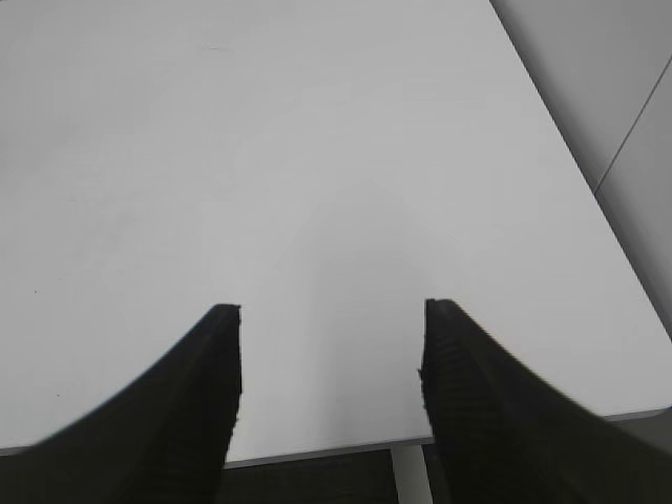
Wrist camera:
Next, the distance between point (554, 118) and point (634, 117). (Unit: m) About 0.132 metres
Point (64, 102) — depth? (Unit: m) About 0.552 metres
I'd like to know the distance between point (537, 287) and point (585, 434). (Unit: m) About 0.351 metres
